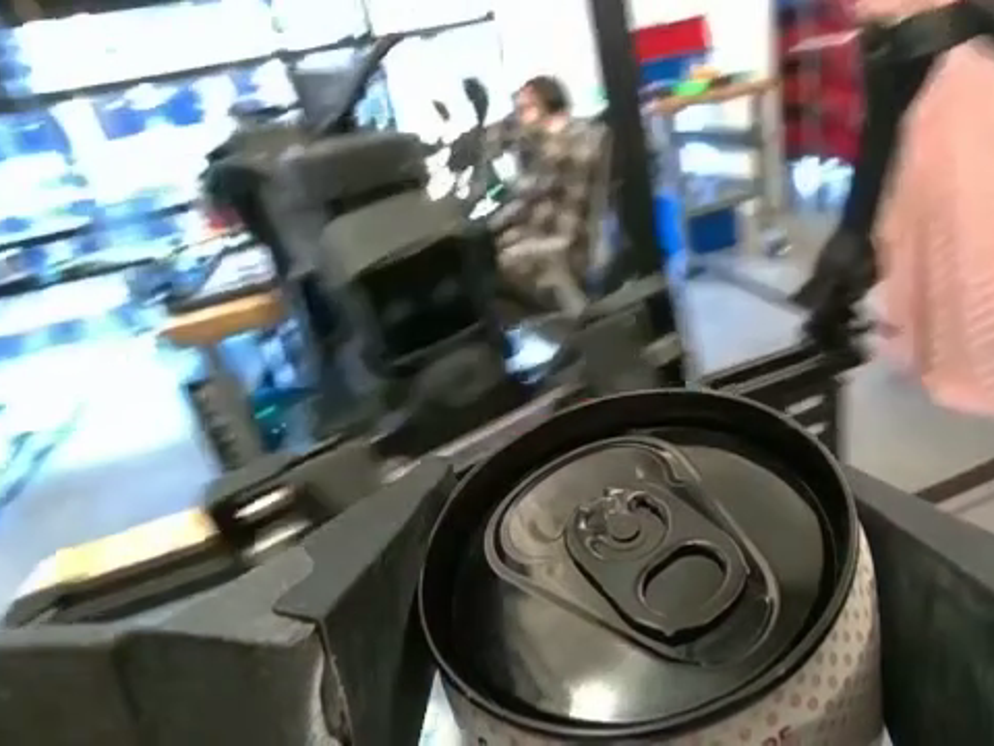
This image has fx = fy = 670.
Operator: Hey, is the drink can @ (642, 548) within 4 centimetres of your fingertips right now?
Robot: yes
